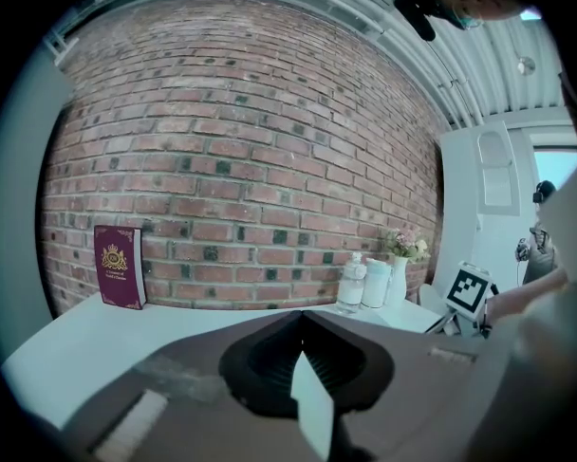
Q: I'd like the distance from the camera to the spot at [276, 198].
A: 40.6cm
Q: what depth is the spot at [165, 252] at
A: 32.3cm
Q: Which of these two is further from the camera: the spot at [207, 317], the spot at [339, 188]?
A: the spot at [339, 188]
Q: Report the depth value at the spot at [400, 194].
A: 57.7cm
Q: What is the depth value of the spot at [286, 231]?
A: 42.2cm
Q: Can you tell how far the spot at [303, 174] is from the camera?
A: 42.5cm
